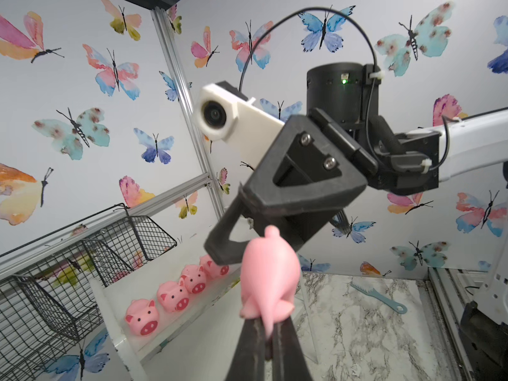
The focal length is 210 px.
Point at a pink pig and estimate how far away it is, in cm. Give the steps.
Location: (259, 292)
Endpoints: (240, 277), (296, 287)
Size in pixels = √((296 - 240)² + (287 - 277)²) = 57 px
Actual size ≈ 2.2 cm
Distance from the camera = focal length × actual size / size in pixels = 210 × 2.2 / 57 = 8.1 cm
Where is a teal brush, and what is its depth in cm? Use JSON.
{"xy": [365, 287], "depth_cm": 67.2}
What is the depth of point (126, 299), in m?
0.314
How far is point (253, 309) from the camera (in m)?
0.080
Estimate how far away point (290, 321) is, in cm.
7.7
